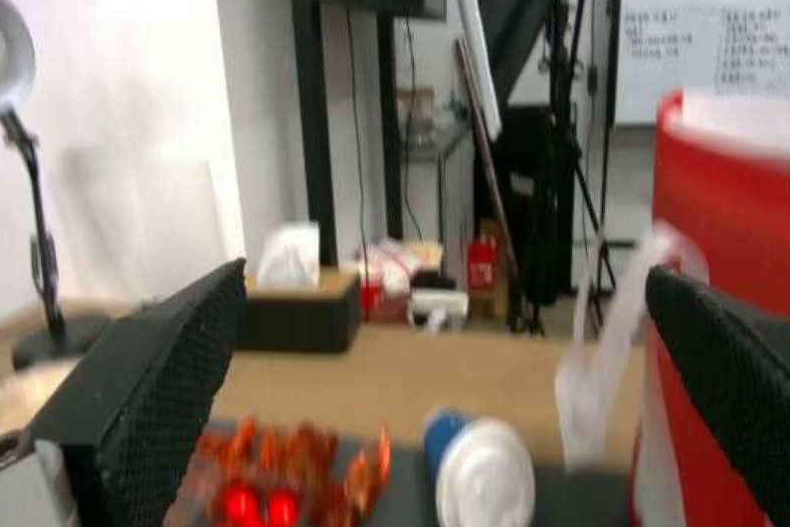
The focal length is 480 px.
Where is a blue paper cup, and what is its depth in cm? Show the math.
Location: (481, 481)
Edge pixels: (434, 494), (534, 476)
Size in pixels = √((534 - 434)² + (494 - 476)²) = 102 px
True size ≈ 8.8 cm
Distance from the camera = focal length × true size / size in pixels = 480 × 8.8 / 102 = 41.4 cm
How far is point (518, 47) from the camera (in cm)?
122.6
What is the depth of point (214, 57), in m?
0.777
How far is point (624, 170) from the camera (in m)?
2.669
